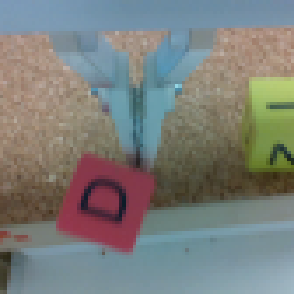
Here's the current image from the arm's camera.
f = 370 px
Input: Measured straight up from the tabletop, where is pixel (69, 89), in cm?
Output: Its height is 0.0 cm.
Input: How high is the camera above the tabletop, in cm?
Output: It's 17.9 cm up.
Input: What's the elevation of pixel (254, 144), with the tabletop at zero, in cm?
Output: Its height is 2.6 cm.
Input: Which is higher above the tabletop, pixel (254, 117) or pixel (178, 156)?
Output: It's pixel (254, 117).
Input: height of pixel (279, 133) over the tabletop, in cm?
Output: Its height is 3.4 cm.
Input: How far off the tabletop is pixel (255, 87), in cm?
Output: It's 3.6 cm up.
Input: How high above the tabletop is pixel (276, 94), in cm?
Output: Its height is 3.6 cm.
